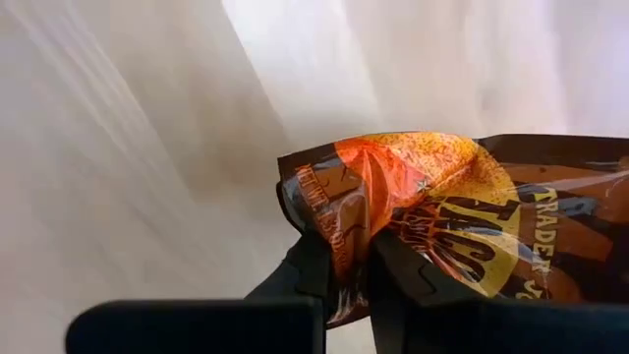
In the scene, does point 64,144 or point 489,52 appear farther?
point 489,52

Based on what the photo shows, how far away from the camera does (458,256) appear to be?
97 mm

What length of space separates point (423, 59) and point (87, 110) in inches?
5.69

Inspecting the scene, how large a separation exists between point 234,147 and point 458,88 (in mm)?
110

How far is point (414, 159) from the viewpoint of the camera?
97 mm

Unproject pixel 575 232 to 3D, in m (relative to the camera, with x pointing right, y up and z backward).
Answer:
(0.079, -0.016, -0.096)

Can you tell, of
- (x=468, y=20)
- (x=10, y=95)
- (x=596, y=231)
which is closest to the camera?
(x=596, y=231)

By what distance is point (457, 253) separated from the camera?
0.097 meters

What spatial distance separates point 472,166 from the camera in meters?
0.104

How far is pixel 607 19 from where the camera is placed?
160 millimetres

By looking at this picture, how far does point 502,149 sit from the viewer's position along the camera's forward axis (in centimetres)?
10.7

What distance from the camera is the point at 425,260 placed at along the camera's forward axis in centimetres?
7.5

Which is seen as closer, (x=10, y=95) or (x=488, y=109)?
(x=10, y=95)

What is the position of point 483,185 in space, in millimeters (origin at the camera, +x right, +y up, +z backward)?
(54, -2, -102)

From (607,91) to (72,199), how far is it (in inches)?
10.55

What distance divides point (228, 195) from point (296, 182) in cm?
6.2

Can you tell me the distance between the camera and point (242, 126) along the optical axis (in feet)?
0.451
